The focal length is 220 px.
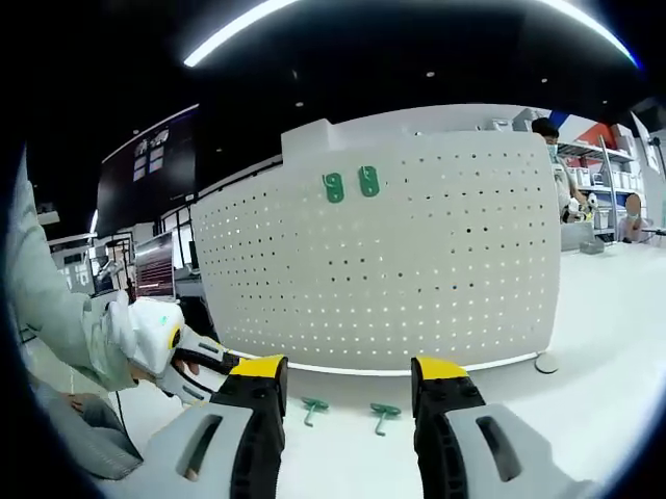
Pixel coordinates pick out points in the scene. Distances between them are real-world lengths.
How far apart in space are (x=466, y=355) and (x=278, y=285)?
1.113ft

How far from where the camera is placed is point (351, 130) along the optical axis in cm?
269.1

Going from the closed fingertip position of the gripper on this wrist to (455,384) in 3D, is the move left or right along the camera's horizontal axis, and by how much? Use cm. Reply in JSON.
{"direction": "right", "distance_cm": 3.2}

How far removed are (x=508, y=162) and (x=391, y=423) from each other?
1.281 ft

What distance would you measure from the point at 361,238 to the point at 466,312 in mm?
191

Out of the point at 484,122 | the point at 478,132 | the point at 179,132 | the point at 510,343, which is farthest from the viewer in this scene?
the point at 484,122

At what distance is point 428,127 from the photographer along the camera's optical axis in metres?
2.343

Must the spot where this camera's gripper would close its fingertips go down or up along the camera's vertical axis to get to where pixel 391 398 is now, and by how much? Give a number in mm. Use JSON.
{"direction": "down", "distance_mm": 158}

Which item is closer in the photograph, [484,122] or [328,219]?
[328,219]

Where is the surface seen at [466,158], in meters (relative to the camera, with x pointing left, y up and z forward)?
(-0.167, 0.133, 0.246)

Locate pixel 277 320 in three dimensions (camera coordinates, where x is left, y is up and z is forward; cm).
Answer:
(12.5, -12.1, 38.6)

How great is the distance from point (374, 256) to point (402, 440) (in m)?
0.254

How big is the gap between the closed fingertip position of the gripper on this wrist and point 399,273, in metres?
0.190

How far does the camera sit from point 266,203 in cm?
35.2

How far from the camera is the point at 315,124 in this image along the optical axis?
2.639 meters

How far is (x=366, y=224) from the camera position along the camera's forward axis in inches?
12.03

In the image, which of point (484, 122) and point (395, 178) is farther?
point (484, 122)

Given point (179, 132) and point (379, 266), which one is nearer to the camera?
point (379, 266)

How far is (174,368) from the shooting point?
0.160 metres

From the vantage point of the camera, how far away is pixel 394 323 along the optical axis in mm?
317

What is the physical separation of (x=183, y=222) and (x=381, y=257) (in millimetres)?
6077

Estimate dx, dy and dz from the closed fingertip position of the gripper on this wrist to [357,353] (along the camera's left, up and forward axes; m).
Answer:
(-0.011, -0.110, 0.217)

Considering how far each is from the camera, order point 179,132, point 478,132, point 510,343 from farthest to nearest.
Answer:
point 179,132 → point 510,343 → point 478,132

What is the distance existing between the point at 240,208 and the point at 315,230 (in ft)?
0.535

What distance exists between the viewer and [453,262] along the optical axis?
0.277 metres

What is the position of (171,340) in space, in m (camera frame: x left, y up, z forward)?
(0.157, -0.077, 0.143)

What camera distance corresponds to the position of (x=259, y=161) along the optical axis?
3.568 meters
